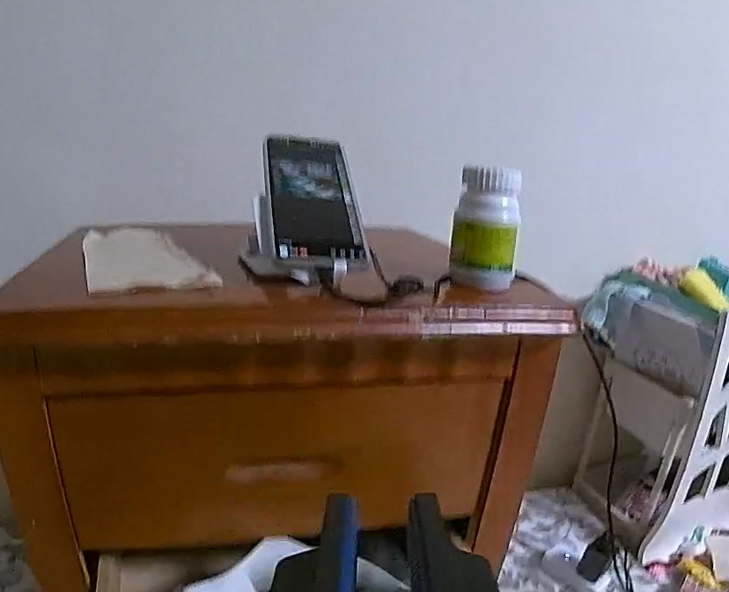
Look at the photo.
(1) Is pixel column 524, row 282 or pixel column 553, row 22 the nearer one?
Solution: pixel column 524, row 282
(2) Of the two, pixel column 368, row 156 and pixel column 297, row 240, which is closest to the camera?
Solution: pixel column 297, row 240
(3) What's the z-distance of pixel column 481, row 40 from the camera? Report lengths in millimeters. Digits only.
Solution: 747
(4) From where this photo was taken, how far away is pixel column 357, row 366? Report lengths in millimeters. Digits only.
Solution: 413
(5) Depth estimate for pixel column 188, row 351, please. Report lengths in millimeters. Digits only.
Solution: 367
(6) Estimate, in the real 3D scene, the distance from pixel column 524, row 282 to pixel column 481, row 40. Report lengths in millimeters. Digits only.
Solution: 454
